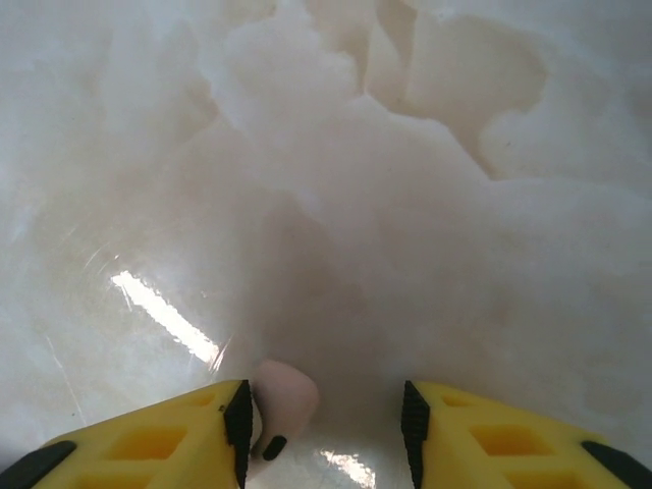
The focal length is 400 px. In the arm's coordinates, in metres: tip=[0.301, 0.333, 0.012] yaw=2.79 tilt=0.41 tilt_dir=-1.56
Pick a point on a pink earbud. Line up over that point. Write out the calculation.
Pink earbud: pixel (283, 400)
Going straight down, the gripper lands at: (330, 395)
Error right in the image: about -0.011 m
Error up in the image: about -0.001 m
Image right, in the arm's axes = (cos(yaw), sin(yaw)) = (cos(2.79), sin(2.79)) = (-0.939, 0.344)
Image up, in the arm's axes = (-sin(yaw), cos(yaw)) = (-0.344, -0.939)
Move = error right * image right + error up * image up = -0.011 * (-0.939, 0.344) + (-0.001) * (-0.344, -0.939) = (0.011, -0.003) m
Target = tip + move = (0.301, 0.333) + (0.011, -0.003) = (0.312, 0.330) m
Length of the move = sqrt(0.011^2 + (-0.003)^2) = 0.011 m
Lined up before moving (within 0.02 m)? 0.011 < 0.02, so yes
